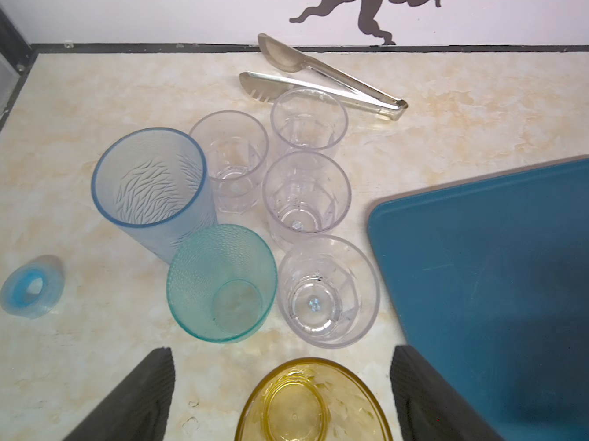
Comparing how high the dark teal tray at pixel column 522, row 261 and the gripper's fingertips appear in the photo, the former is higher.
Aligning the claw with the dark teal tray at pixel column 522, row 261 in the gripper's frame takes 279 mm to the right and 125 mm down.
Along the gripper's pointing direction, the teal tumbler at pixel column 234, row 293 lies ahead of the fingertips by 179 mm.
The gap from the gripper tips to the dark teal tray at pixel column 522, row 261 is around 368 mm.
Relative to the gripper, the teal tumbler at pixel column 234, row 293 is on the left.
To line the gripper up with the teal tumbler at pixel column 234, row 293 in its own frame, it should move 45 mm to the left and 140 mm down.
